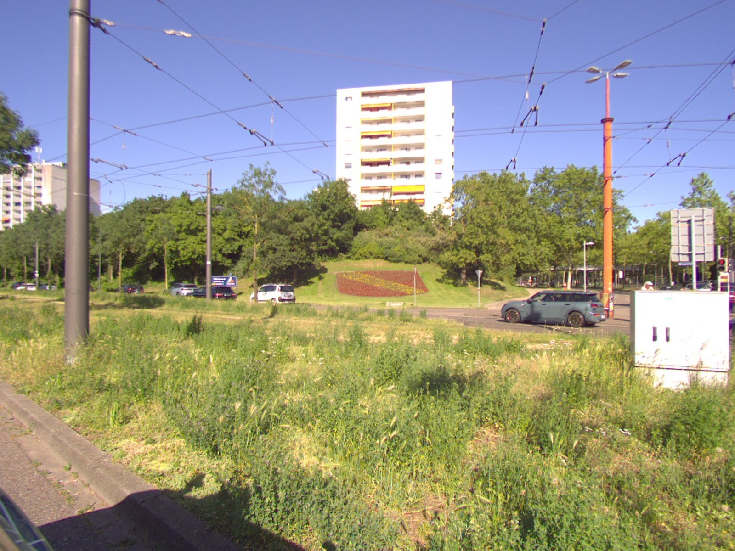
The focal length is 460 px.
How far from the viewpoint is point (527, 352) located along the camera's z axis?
381 inches

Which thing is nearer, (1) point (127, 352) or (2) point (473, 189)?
(1) point (127, 352)

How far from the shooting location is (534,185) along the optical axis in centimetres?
7514

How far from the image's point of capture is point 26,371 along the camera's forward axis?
20.4 feet

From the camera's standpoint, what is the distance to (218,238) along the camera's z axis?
2136 inches

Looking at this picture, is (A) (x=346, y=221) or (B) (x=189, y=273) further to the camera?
(B) (x=189, y=273)

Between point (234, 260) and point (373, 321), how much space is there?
48.7 meters

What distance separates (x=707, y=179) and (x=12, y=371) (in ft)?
216

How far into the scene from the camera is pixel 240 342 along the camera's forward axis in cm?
715

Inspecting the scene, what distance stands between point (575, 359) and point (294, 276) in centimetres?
4046

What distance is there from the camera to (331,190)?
52017mm

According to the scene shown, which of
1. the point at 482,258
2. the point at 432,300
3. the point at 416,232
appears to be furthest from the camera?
the point at 416,232

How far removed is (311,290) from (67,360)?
39611 mm

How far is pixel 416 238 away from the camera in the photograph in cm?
5728

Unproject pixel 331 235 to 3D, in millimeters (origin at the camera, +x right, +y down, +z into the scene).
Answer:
(-4232, -4657, 54553)

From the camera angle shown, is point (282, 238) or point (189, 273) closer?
point (282, 238)

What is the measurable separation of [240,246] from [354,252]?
45.5ft

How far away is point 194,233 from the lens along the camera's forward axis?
2195 inches

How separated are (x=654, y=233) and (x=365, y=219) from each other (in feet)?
137

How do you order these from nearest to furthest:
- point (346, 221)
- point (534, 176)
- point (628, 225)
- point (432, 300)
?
point (432, 300)
point (346, 221)
point (628, 225)
point (534, 176)

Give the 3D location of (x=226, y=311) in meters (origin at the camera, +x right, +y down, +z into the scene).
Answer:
(-6.47, 1.60, 20.93)

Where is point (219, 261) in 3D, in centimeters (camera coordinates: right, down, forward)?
(-1732, -167, 5342)

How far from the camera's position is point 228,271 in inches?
2174
